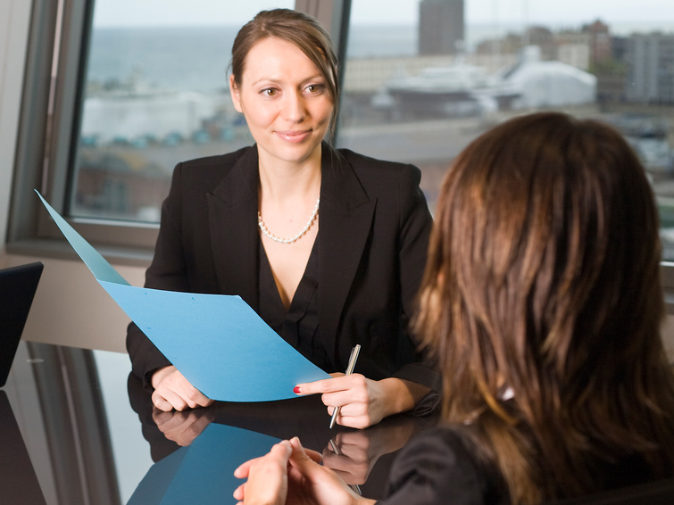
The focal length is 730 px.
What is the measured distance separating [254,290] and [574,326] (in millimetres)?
1085

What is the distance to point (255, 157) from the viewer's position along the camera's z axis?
1752 mm

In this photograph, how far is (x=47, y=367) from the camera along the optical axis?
5.15 feet

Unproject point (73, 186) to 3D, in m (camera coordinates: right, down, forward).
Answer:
(-1.10, -0.27, 3.04)

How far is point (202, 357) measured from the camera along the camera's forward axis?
123 centimetres

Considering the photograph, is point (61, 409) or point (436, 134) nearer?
point (61, 409)

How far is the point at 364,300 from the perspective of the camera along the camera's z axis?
1.63m

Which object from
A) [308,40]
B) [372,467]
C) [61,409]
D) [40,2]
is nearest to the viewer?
[372,467]

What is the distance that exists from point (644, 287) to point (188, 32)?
8.14 ft

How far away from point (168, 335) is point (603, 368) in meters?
0.74

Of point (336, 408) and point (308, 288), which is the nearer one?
point (336, 408)

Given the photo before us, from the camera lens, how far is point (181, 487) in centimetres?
100

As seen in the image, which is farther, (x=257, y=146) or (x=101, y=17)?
(x=101, y=17)

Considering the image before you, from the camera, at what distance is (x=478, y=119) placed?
246 cm

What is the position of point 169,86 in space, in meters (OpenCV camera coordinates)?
(-0.67, -0.66, 2.89)

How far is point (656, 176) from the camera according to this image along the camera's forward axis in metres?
2.26

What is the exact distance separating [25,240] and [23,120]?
47 cm

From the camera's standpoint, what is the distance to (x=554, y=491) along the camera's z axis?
64cm

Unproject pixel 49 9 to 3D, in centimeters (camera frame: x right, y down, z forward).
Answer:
(-112, -95, 284)

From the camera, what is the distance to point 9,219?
285 cm

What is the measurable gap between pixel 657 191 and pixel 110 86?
212cm

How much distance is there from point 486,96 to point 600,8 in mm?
434

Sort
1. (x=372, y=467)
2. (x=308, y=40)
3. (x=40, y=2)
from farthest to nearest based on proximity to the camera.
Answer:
(x=40, y=2), (x=308, y=40), (x=372, y=467)
